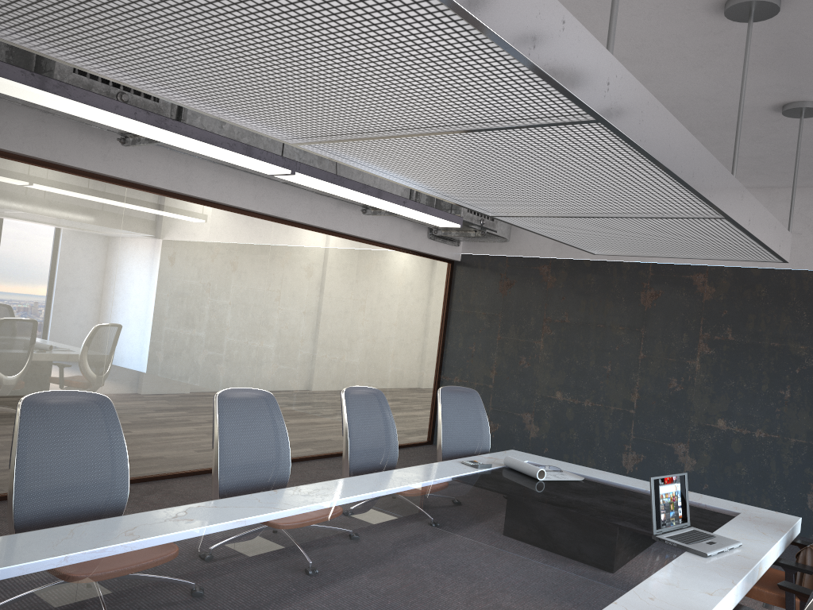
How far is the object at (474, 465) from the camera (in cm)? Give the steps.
Endpoints: (461, 462), (491, 467)
Physical span ≈ 19.7 cm
Span in the image = √((491 - 461)² + (467 - 462)²) = 30 px
Focal length ≈ 700 px
Depth = focal length · physical span / span in the image = 700 · 19.7 / 30 = 459.7 cm
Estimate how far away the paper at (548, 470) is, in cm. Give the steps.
Endpoints: (503, 463), (583, 480)
Physical span ≈ 51.9 cm
Span in the image = √((583 - 503)² + (480 - 463)²) = 82 px
Depth = focal length · physical span / span in the image = 700 · 51.9 / 82 = 443.0 cm
